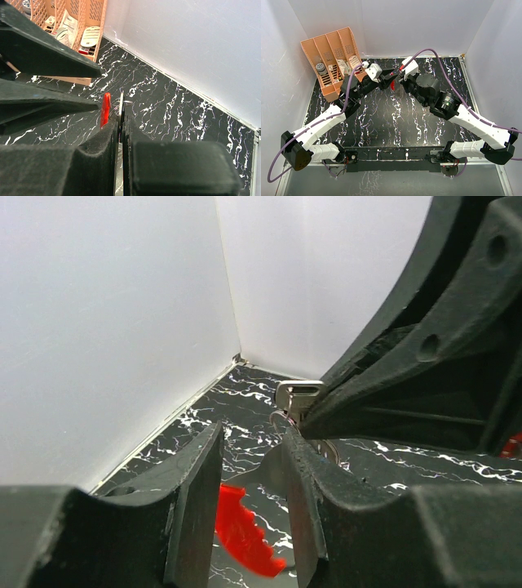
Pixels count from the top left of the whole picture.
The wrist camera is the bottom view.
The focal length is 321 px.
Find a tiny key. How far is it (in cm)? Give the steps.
Pixel: (298, 396)
Endpoints: (278, 383), (312, 405)
Apparent span = sqrt((312 - 278)^2 + (405 - 383)^2) = 40 px
Real span: about 2.0 cm
Distance = focal length * real span / apparent span = 321 * 2.0 / 40 = 16.1 cm
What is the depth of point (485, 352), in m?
0.108
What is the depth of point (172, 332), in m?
0.760
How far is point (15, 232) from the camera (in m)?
0.472
